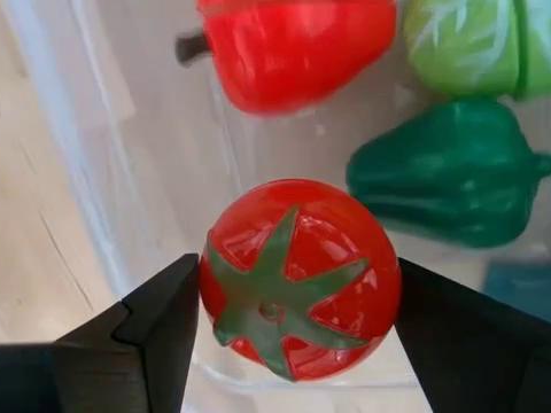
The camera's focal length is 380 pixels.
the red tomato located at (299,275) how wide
Around 2.0 inches
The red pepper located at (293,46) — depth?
Around 3.8 inches
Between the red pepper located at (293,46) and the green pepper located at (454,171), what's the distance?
Around 2.2 inches
